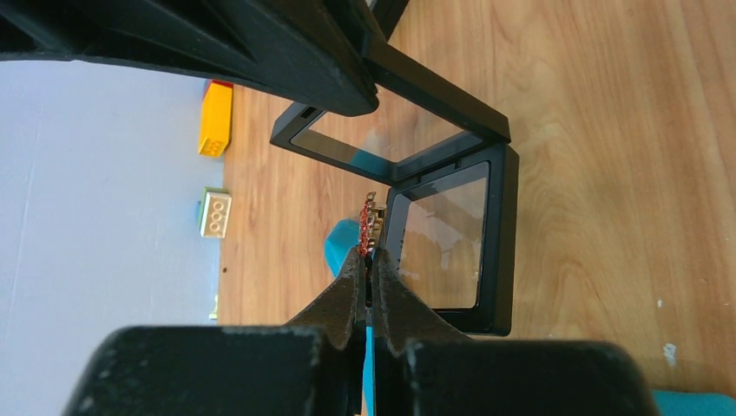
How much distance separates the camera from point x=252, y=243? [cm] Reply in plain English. Around 45.8 cm.
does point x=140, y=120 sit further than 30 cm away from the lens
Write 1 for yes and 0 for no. 1
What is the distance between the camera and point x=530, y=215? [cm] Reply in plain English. Around 16.2 cm.
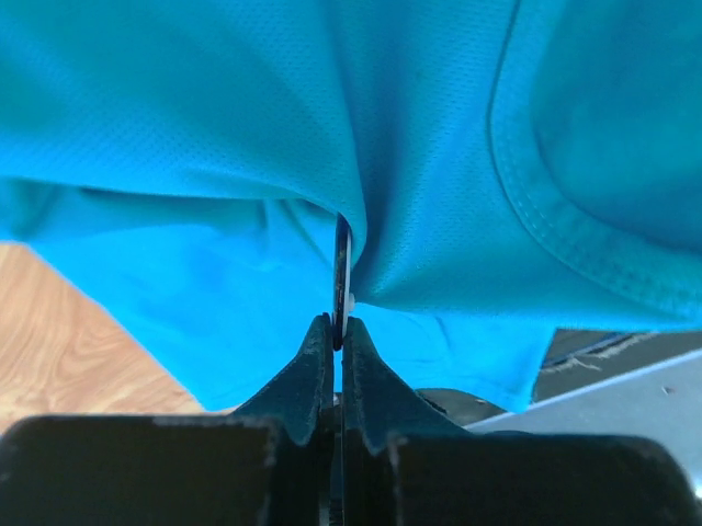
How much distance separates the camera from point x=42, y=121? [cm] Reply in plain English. Around 11.2 cm.
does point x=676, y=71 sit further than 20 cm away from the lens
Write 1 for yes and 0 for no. 0
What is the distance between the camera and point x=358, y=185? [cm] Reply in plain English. Around 12.8 cm.
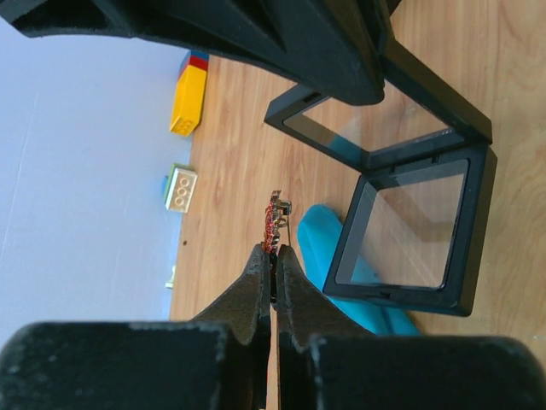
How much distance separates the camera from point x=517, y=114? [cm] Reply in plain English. Around 16.6 cm.
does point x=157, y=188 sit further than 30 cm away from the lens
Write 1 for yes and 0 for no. 1
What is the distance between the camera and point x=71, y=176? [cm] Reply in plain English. Around 56.1 cm.
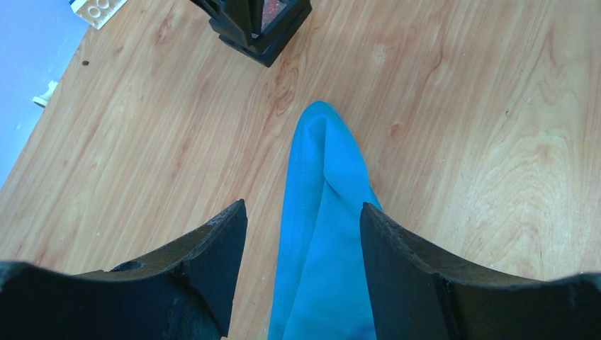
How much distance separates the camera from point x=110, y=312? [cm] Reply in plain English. Around 4.9 cm.
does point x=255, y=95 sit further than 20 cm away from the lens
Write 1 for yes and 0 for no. 1
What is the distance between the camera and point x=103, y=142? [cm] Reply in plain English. Around 33.9 cm.
